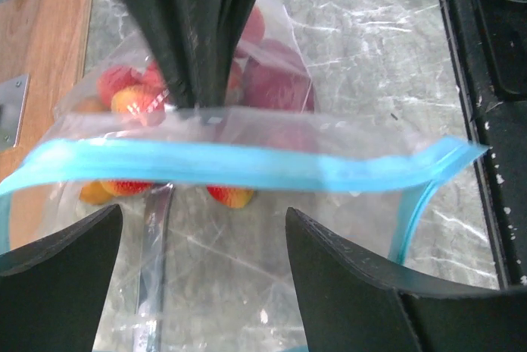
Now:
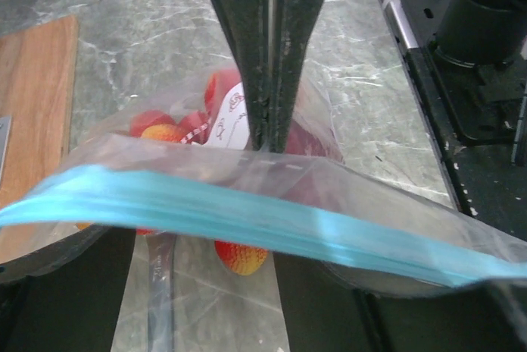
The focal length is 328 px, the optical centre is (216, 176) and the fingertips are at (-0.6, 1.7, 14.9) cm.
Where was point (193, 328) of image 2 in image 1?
[181, 282]
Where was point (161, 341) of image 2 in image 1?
[152, 295]
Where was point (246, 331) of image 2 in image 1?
[231, 291]
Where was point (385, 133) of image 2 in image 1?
[406, 88]
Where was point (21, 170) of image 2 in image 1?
[35, 127]
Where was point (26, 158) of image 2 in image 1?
[40, 116]
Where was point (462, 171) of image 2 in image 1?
[493, 132]
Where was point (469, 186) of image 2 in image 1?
[499, 149]
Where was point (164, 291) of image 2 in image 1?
[157, 247]
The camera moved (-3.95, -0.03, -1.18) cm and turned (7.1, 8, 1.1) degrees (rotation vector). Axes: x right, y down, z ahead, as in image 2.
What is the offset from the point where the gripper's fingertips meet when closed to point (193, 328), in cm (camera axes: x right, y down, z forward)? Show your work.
In image 1: (181, 282)
Lens distortion: small
With the camera's turn undone = (181, 282) rotated by (-7.1, -8, -1.1) degrees = (133, 334)
Disparity in x = 133 - 193 = -60 px
Pixels from centre = 133 - 216 = -83 px
Depth = (focal length · move right - pixels from centre · move ahead) / disparity = (328 · (-3.95) - (-83) · (-1.18)) / (-60) = (-1295.6 - 97.94) / (-60) = -1393.54 / (-60) = 23.2 cm
Right of the camera = (x - centre x) · depth / focal length = (193 - 216) · 23.2 / 328 = -1.6 cm
Down from the camera = (y - centre y) · depth / focal length = (328 - 176) · 23.2 / 328 = 10.8 cm
From the fingertips = (right, down, depth) - fingertips = (-1.6, 10.8, 23.2) - (-0.6, 1.7, 14.9) = (-1.0, 9.1, 8.3) cm
Between the fingers? no
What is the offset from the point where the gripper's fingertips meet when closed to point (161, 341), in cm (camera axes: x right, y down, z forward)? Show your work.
In image 1: (152, 295)
Lens distortion: small
With the camera's turn undone = (152, 295) rotated by (-7.1, -8, -1.1) degrees = (101, 351)
Disparity in x = 101 - 161 = -60 px
Pixels from centre = 101 - 216 = -115 px
Depth = (focal length · move right - pixels from centre · move ahead) / disparity = (328 · (-3.95) - (-115) · (-1.18)) / (-60) = (-1295.6 - 135.7) / (-60) = -1431.3 / (-60) = 23.9 cm
Right of the camera = (x - centre x) · depth / focal length = (161 - 216) · 23.9 / 328 = -4.0 cm
Down from the camera = (y - centre y) · depth / focal length = (341 - 176) · 23.9 / 328 = 12.0 cm
From the fingertips = (right, down, depth) - fingertips = (-4.0, 12.0, 23.9) - (-0.6, 1.7, 14.9) = (-3.4, 10.3, 9.0) cm
Between the fingers? no
